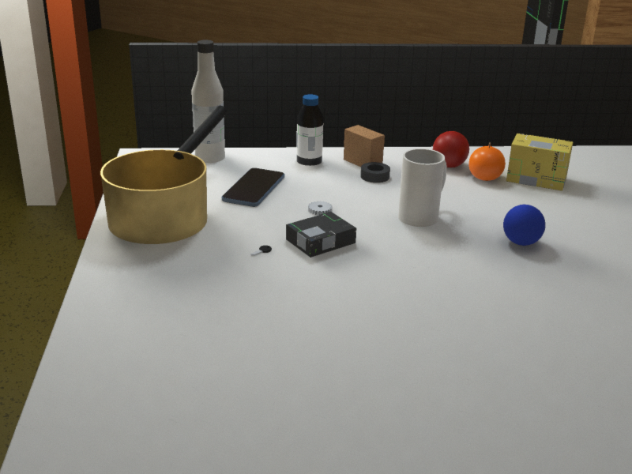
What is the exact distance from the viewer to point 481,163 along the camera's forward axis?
1507 millimetres

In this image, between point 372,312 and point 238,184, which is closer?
point 372,312

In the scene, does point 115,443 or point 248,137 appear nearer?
point 115,443

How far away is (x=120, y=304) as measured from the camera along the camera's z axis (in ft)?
3.721

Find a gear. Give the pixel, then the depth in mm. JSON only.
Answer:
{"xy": [319, 208], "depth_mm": 1404}

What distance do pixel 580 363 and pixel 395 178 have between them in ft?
1.984

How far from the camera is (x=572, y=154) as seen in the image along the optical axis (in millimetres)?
1672

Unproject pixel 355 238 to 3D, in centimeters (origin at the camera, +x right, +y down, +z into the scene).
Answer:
(6.5, 0.3, 130.6)

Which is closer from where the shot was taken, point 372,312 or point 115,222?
point 372,312

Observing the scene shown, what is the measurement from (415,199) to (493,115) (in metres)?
0.753

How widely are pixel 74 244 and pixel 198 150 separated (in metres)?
1.367

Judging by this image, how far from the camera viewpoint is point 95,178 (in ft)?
9.091

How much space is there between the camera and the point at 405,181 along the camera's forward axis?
4.411 feet

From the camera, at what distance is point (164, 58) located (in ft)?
6.155

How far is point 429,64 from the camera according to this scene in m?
1.930

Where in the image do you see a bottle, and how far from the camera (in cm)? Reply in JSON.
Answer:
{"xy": [310, 132], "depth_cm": 155.4}

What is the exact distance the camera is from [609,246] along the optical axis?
4.337 ft

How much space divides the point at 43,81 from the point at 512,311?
224.6 centimetres

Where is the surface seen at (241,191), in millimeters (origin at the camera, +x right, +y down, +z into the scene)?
(-135, -82, 1454)
